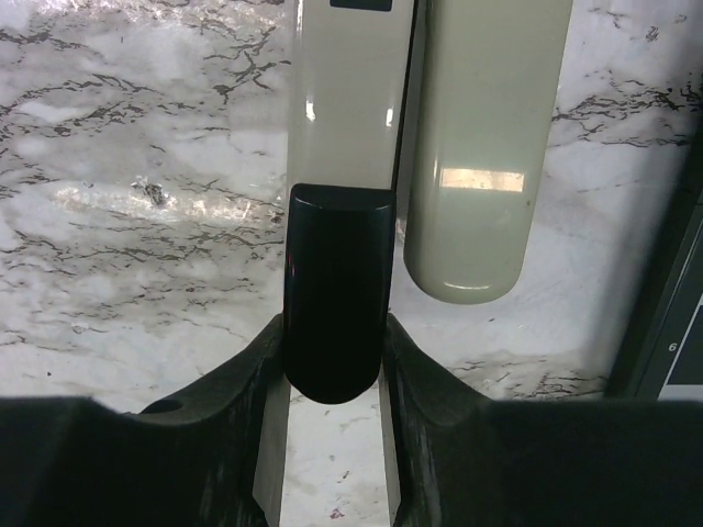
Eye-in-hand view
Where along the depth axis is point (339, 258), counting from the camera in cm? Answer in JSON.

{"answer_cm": 10.2}

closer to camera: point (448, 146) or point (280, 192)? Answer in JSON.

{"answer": "point (448, 146)"}

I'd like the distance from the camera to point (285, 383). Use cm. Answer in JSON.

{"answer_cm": 12.2}

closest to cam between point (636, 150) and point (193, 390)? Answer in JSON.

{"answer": "point (193, 390)"}

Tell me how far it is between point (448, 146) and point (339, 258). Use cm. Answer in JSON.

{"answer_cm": 3.5}

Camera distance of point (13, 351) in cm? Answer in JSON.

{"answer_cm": 17.6}

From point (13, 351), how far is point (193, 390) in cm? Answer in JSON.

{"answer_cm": 14.3}

